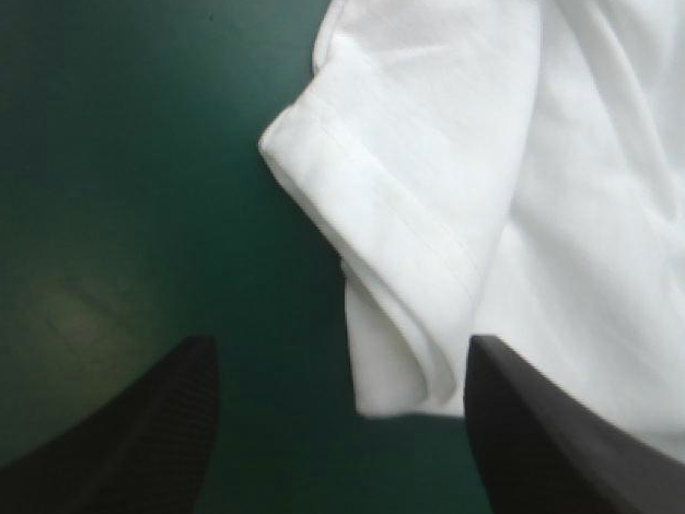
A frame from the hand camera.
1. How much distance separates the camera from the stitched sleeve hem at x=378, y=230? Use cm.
15.5 cm
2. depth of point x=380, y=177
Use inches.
6.2 in
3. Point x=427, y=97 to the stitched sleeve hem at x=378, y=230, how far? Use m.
0.043 m
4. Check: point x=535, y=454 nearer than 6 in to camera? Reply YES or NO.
YES
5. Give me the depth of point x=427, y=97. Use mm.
160 mm
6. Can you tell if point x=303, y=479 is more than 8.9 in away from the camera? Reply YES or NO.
NO
